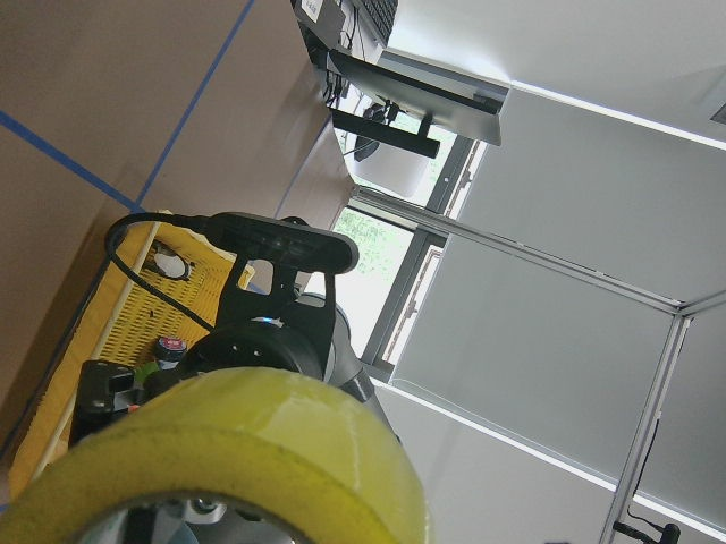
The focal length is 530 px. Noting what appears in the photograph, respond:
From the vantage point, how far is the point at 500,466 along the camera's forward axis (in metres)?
2.384

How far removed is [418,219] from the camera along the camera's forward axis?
1.458 m

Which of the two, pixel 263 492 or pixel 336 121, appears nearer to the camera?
pixel 263 492

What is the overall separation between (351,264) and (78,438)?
155 millimetres

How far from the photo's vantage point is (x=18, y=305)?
21.41 inches

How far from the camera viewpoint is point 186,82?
2.155 ft

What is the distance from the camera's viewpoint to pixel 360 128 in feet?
3.885

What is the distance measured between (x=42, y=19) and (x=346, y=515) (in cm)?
50.7

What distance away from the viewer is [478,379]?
2540 millimetres

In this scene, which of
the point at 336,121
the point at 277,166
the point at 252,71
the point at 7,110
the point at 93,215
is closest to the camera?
the point at 7,110

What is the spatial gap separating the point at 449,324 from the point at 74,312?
2149mm

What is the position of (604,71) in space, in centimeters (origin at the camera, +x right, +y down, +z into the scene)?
(113.0, -95.0, 246.5)

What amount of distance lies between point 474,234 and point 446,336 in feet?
4.214

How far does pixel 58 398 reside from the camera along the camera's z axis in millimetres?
597

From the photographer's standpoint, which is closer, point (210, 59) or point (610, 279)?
point (210, 59)

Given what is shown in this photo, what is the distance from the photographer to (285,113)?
93.7 cm

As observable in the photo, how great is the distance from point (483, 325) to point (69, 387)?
7.247 ft

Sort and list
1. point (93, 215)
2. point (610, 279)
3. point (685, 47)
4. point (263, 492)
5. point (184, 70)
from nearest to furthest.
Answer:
point (263, 492) → point (93, 215) → point (184, 70) → point (610, 279) → point (685, 47)

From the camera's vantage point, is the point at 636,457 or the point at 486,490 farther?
the point at 486,490

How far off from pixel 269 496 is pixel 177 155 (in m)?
0.656

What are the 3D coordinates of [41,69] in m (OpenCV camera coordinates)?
(-0.286, -0.182, 0.466)

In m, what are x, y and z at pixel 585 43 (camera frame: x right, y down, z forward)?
(0.980, -1.016, 2.313)

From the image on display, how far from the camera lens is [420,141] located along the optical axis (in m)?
1.157
